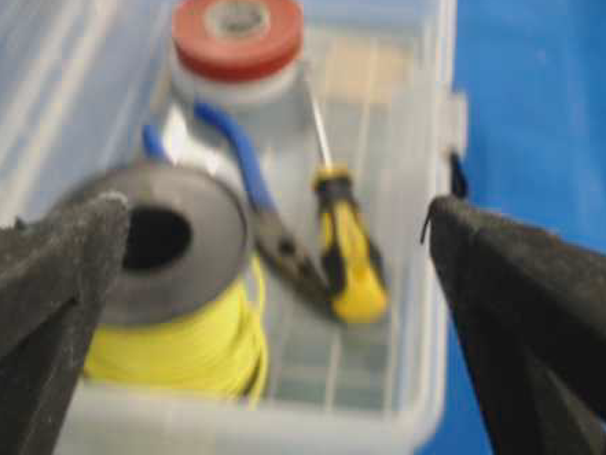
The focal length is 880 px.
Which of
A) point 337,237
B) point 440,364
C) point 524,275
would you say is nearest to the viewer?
point 524,275

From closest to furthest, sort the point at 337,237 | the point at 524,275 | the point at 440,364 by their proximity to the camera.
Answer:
the point at 524,275, the point at 440,364, the point at 337,237

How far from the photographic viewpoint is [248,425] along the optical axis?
302 mm

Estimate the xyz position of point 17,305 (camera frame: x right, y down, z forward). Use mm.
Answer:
(-38, 10, 115)

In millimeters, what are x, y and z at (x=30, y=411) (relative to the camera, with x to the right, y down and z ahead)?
(-40, 27, 129)

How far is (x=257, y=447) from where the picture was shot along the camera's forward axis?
0.312 metres

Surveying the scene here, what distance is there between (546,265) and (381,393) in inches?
10.66

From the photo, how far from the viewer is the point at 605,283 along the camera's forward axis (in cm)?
11.2

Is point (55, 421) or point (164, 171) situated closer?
point (55, 421)

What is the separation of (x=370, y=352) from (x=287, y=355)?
0.037 meters

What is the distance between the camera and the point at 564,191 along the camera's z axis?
463mm

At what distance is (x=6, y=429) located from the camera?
127 mm

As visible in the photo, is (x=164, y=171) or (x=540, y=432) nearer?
(x=540, y=432)

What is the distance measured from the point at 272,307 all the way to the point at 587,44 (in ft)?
0.900

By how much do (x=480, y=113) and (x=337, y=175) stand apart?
114mm

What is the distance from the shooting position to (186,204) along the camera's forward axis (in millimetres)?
337

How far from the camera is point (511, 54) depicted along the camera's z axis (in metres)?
0.534

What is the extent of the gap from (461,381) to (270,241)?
4.33 inches

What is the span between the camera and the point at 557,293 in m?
0.109

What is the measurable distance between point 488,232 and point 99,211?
0.066m

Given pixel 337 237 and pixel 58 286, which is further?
pixel 337 237

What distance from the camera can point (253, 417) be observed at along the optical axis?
0.302m

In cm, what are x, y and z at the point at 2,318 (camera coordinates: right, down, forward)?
(-3.8, 1.2, 11.1)
